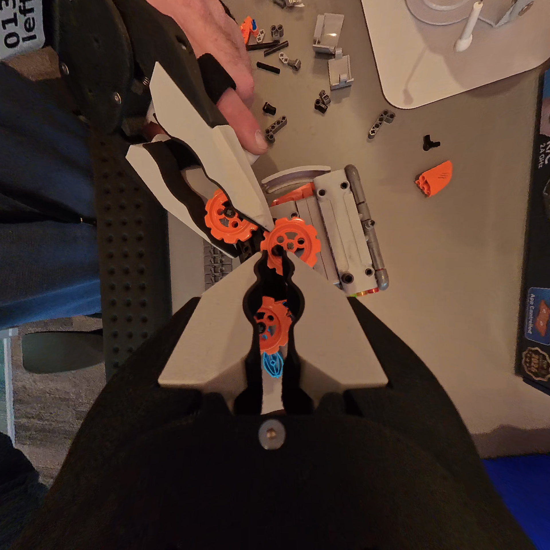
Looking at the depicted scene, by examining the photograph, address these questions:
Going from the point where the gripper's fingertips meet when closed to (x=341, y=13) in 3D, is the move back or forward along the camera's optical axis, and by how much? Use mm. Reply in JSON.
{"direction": "forward", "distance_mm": 118}

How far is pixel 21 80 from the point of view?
0.915 ft

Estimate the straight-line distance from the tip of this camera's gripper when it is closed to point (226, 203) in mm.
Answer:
49

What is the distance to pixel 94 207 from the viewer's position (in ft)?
1.136

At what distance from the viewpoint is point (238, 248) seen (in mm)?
174

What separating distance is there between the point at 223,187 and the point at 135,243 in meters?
0.226

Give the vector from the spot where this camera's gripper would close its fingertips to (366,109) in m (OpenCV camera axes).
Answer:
(0.106, -0.177, 0.116)

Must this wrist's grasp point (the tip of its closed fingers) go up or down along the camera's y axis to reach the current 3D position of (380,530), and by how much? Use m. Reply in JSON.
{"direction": "down", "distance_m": 0.057}

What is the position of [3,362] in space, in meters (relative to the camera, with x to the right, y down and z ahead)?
(-1.611, 0.518, 1.370)

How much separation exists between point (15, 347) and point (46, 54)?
1.778 metres

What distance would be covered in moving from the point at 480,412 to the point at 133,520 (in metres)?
0.348

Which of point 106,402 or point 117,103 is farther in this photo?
point 117,103

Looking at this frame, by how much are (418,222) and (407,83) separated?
15.5 cm

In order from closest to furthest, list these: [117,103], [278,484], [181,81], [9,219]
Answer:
[278,484]
[181,81]
[117,103]
[9,219]

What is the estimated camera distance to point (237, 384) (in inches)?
2.76

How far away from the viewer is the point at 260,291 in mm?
105

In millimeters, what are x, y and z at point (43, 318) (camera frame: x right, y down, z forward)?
(-403, 76, 402)

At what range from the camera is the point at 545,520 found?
0.596 feet

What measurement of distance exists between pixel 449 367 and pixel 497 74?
1.038 ft

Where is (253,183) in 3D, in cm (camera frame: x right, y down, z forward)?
(-1.3, -5.4, 13.8)

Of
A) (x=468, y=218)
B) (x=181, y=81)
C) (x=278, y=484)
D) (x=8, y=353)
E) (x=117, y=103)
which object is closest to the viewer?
(x=278, y=484)

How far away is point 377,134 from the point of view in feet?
0.877

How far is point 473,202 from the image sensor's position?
0.251 m

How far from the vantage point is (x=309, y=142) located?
28.1 cm

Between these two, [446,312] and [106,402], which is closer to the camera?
[106,402]

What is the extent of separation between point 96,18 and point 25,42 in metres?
0.046

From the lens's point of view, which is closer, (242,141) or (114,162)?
(242,141)
